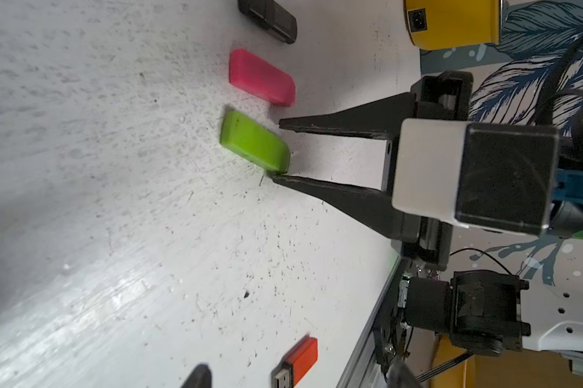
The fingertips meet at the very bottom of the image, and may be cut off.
Q1. How far ahead of the fingertips, along the gripper's axis, is the orange usb drive near (x=300, y=359)? No need to be exact.
A1. 10 centimeters

